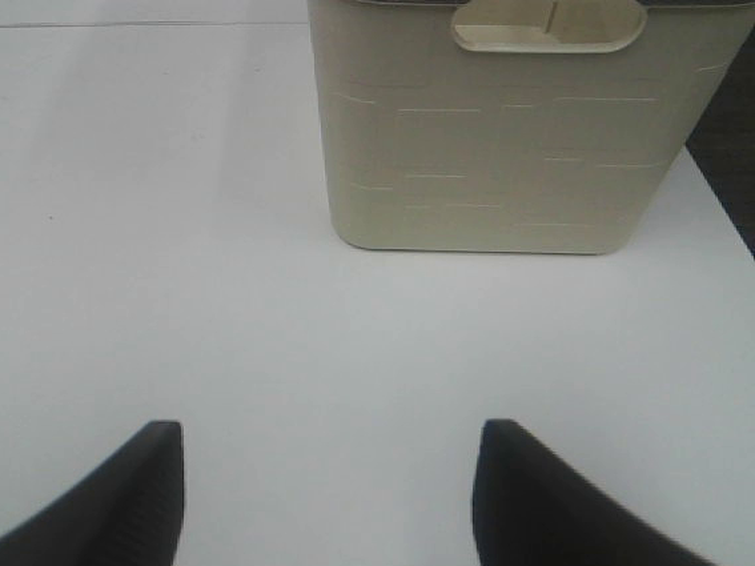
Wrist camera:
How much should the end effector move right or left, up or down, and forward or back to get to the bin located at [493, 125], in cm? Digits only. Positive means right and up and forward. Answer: [+10.2, +2.6, +29.5]
